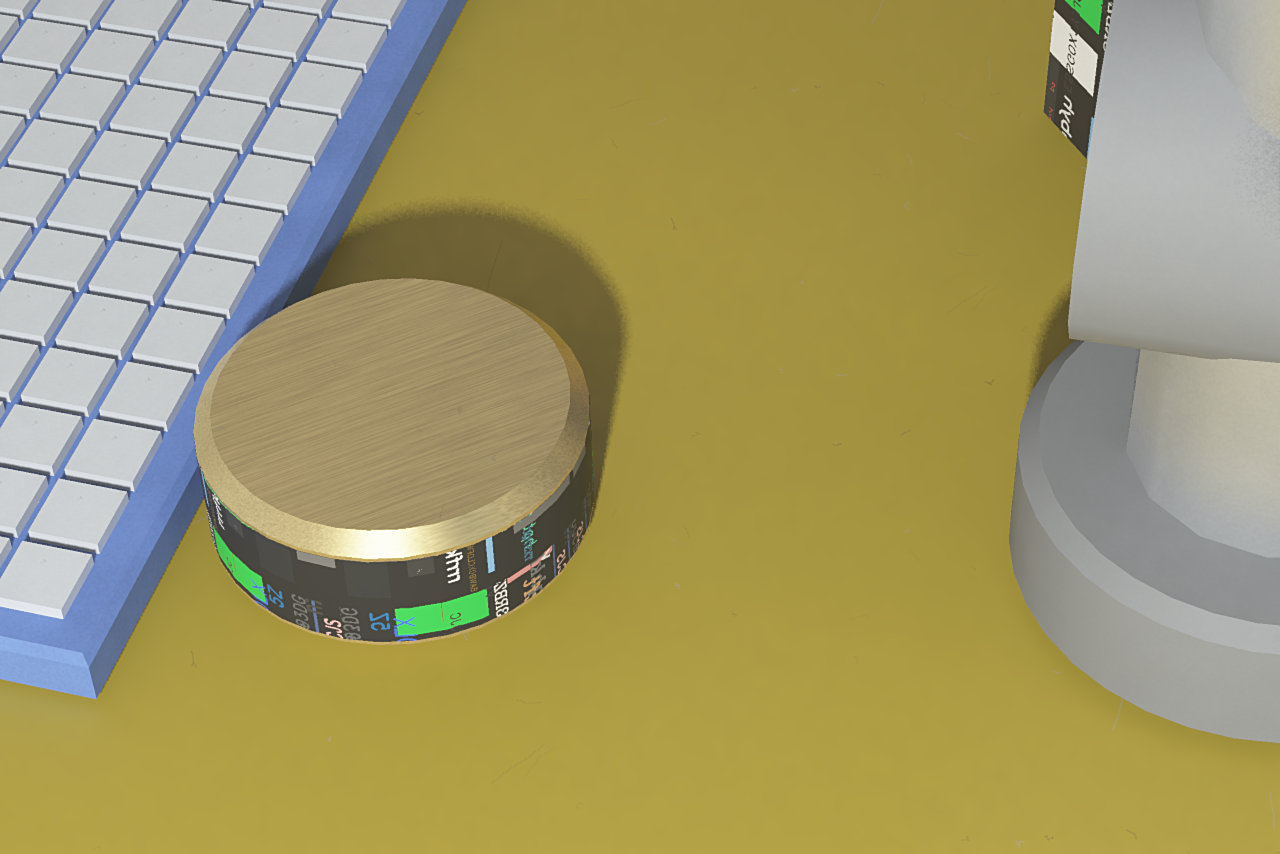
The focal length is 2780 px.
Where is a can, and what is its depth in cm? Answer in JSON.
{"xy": [396, 460], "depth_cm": 58.1}
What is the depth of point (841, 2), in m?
0.749
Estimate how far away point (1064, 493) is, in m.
0.570
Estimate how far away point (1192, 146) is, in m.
0.490
